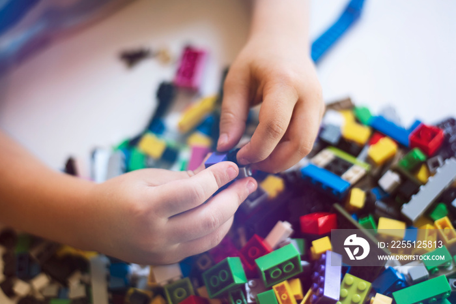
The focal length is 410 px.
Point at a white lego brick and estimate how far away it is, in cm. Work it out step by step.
Location: (166, 273)
Edges: (154, 274), (181, 271)
Size in the image = sqrt((181 - 154)**2 + (274 - 271)**2) = 27 px
Physical size ~ 1.5 cm
Depth = focal length * physical size / size in the image = 410 * 1.5 / 27 = 22.8 cm
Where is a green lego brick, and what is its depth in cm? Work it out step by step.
Location: (279, 265)
Edges: (260, 275), (299, 254)
Size in the image = sqrt((299 - 260)**2 + (275 - 254)**2) = 44 px
Physical size ~ 2.2 cm
Depth = focal length * physical size / size in the image = 410 * 2.2 / 44 = 20.5 cm
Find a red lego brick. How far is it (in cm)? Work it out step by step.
Location: (191, 68)
Edges: (185, 87), (197, 49)
Size in the image = sqrt((197 - 185)**2 + (87 - 49)**2) = 40 px
Physical size ~ 3.0 cm
Depth = focal length * physical size / size in the image = 410 * 3.0 / 40 = 30.8 cm
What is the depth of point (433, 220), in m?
0.22
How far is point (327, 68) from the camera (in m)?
0.29
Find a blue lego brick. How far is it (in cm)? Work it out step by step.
Location: (393, 129)
Edges: (369, 121), (409, 134)
Size in the image = sqrt((409 - 369)**2 + (134 - 121)**2) = 42 px
Physical size ~ 2.6 cm
Depth = focal length * physical size / size in the image = 410 * 2.6 / 42 = 25.4 cm
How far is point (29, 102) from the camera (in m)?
0.30
